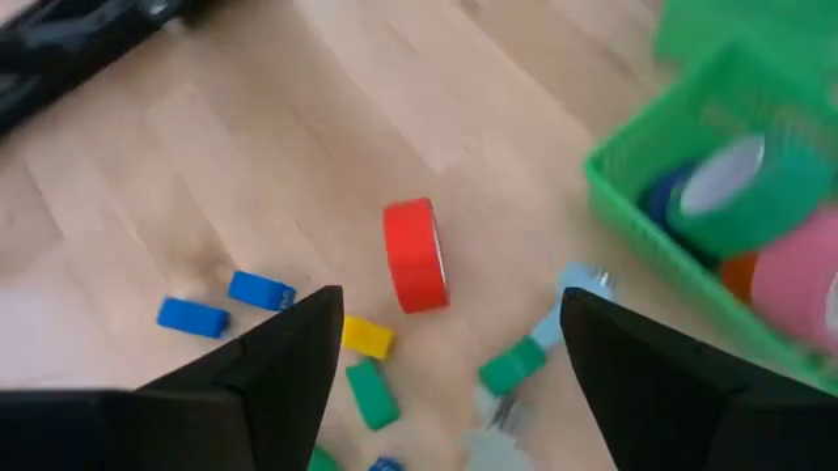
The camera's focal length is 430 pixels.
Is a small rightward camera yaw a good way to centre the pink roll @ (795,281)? Yes.
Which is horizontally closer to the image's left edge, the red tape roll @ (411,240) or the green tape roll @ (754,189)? The red tape roll.
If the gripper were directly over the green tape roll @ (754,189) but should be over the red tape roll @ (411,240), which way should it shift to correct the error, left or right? Left.
